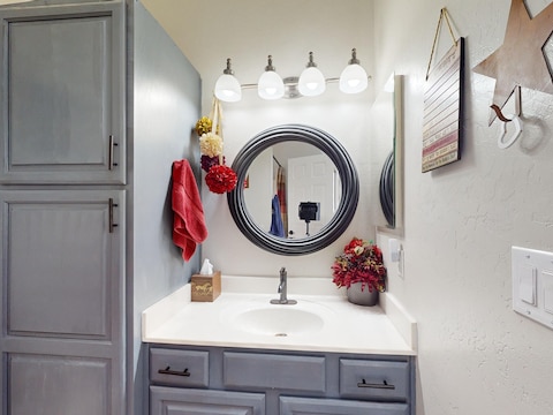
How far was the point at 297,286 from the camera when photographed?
1.70 meters

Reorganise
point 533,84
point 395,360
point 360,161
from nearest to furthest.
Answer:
point 533,84, point 395,360, point 360,161

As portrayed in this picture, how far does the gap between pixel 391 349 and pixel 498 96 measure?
89cm

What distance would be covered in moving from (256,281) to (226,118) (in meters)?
0.96

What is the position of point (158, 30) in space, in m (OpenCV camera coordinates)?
(-0.50, -0.75, 1.31)

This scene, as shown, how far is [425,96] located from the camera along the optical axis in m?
0.91

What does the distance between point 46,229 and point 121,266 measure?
1.09 ft

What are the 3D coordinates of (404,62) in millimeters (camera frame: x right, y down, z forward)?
(489, -549, 1143)

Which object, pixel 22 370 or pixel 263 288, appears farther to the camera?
pixel 263 288

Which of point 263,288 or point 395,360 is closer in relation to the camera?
point 395,360

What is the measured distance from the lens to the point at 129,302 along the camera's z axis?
113cm

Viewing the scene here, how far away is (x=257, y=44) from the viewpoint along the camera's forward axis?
1782mm

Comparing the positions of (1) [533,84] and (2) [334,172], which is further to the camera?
(2) [334,172]

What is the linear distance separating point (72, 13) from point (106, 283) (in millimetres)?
1008

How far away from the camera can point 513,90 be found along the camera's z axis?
20.3 inches

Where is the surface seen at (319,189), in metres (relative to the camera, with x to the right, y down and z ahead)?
(0.25, -0.10, 1.71)

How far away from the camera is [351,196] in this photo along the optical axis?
1.67m

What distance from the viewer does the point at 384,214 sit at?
4.75ft

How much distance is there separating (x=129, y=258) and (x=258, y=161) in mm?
891

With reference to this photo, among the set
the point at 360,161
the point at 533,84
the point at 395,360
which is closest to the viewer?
the point at 533,84

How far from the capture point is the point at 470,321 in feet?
2.21

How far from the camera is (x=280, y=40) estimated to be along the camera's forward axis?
177cm

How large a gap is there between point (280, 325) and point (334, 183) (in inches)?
32.0
